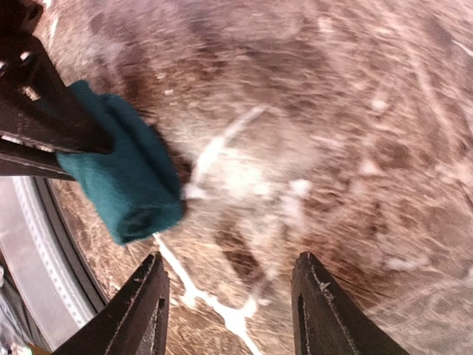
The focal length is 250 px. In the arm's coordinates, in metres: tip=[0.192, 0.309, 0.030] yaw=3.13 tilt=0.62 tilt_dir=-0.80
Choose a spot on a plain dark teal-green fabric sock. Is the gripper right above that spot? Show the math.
Plain dark teal-green fabric sock: at (131, 185)
Going straight down, the gripper lands at: (256, 244)
Gap right in the picture ~ -0.040 m
Gap up in the picture ~ 0.025 m
Picture right, in the arm's axes = (cos(yaw), sin(yaw)) = (cos(3.13), sin(3.13)) = (-1.000, 0.012)
Picture up, in the arm's axes = (-sin(yaw), cos(yaw)) = (-0.012, -1.000)
Move = gap right * picture right + gap up * picture up = -0.040 * (-1.000, 0.012) + 0.025 * (-0.012, -1.000) = (0.040, -0.025) m
Target = tip + move = (0.192, 0.309) + (0.040, -0.025) = (0.232, 0.284) m
Distance to move = sqrt(0.040**2 + (-0.025)**2) = 0.047 m
Lined up (within 0.02 m)? 0.047 >= 0.02, so no
